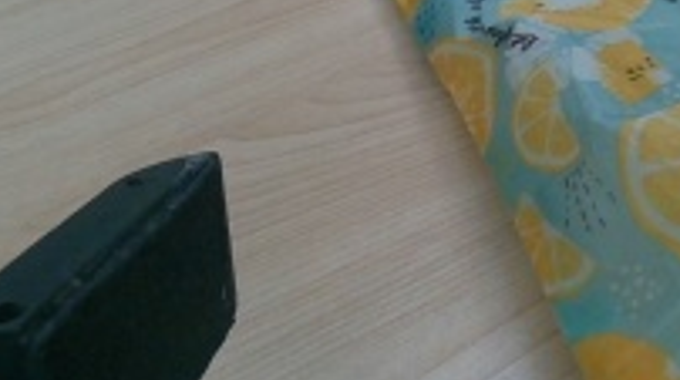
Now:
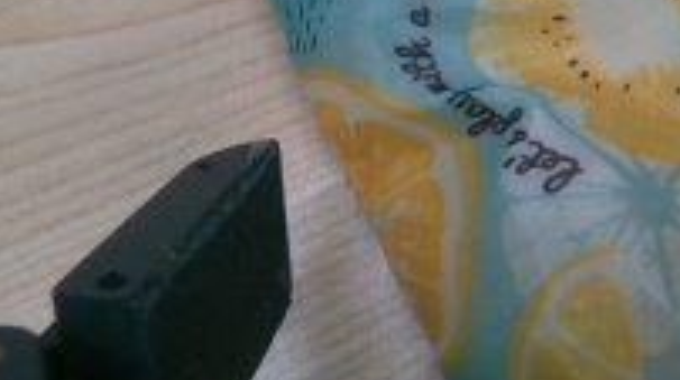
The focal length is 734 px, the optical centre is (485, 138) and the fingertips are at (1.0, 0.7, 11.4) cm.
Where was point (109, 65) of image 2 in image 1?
[308, 147]
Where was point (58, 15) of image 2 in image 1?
[281, 125]
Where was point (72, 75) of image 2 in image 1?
[290, 152]
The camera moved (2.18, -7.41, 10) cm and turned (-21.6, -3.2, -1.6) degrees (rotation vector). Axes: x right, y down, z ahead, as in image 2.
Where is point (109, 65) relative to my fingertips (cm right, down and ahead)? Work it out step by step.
Match in image 1: (308, 147)
Lens distortion: small
Without the rotation = (308, 147) rotated by (21.6, 3.2, 1.6) degrees = (344, -145)
Parallax in x = 344 − 109 = 235 px
Pixels from centre = 344 − 485 = -141 px
Depth = (focal length × move right − pixels from centre × move ahead) / parallax = (734 × 2.18 − (-141) × 10) / 235 = (1600.12 − (-1410)) / 235 = 3010.12 / 235 = 12.8 cm
Right of the camera = (x − centre x) × depth / focal length = (109 − 485) × 12.8 / 734 = -6.6 cm
Down from the camera = (y − centre y) × depth / focal length = (65 − 138) × 12.8 / 734 = -1.3 cm
Offset = (right, down, depth) − fingertips = (-6.6, -1.3, 12.8) − (1.0, 0.7, 11.4) = (-7.6, -2.0, 1.4) cm
Would closing now pinch that exact spot? no
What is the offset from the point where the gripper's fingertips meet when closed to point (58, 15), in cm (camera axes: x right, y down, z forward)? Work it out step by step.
Match in image 1: (281, 125)
Lens distortion: small
Without the rotation = (281, 125) rotated by (21.6, 3.2, 1.6) degrees = (314, -171)
Parallax in x = 314 − 58 = 256 px
Pixels from centre = 314 − 485 = -171 px
Depth = (focal length × move right − pixels from centre × move ahead) / parallax = (734 × 2.18 − (-171) × 10) / 256 = (1600.12 − (-1710)) / 256 = 3310.12 / 256 = 12.9 cm
Right of the camera = (x − centre x) × depth / focal length = (58 − 485) × 12.9 / 734 = -7.5 cm
Down from the camera = (y − centre y) × depth / focal length = (15 − 138) × 12.9 / 734 = -2.2 cm
Offset = (right, down, depth) − fingertips = (-7.5, -2.2, 12.9) − (1.0, 0.7, 11.4) = (-8.5, -2.9, 1.5) cm
Would closing now pinch that exact spot? no
